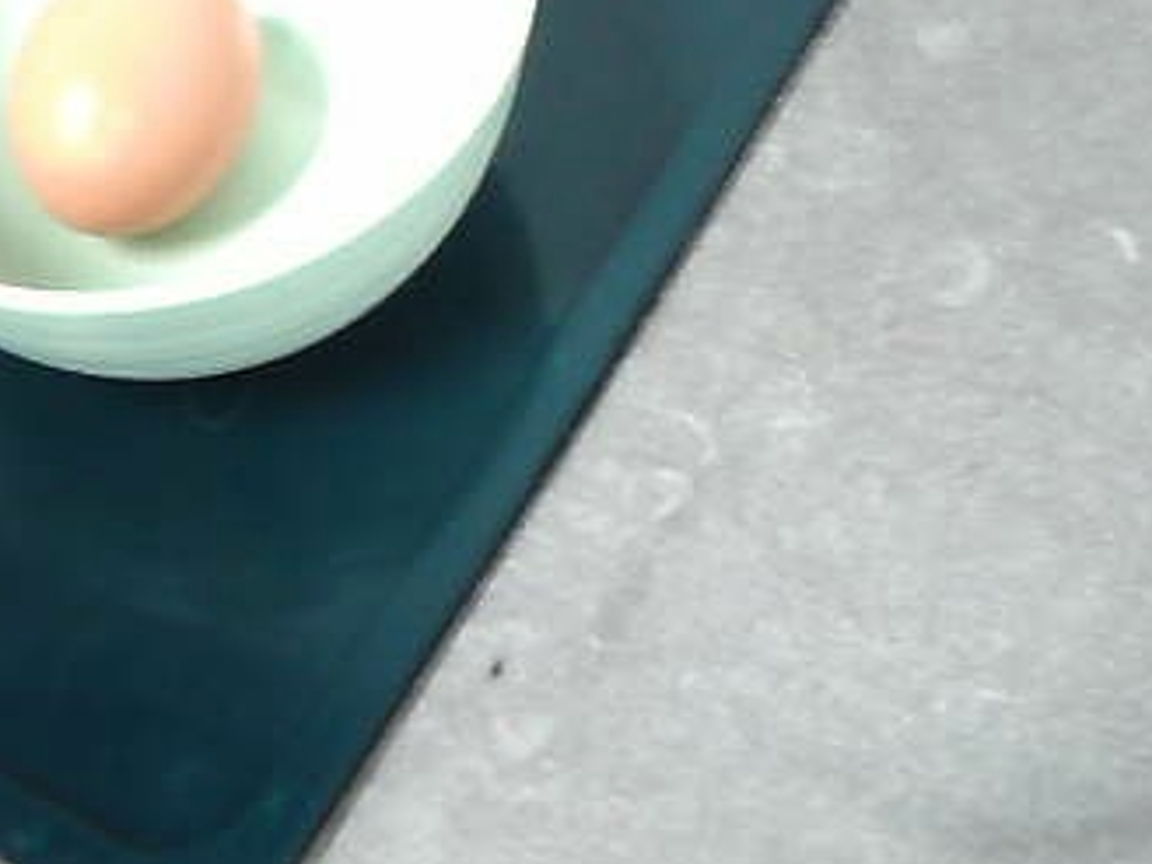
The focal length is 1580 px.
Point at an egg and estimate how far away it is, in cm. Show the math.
Pixel: (141, 64)
Opposite edges: (12, 90), (260, 90)
Span in the image = 260 - 12 = 248 px
True span ≈ 4.5 cm
Depth = focal length * true span / span in the image = 1580 * 4.5 / 248 = 28.7 cm
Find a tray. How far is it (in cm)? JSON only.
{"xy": [117, 624], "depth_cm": 28.6}
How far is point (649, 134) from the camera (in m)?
0.316
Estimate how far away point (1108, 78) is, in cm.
31.6
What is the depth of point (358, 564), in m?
0.286
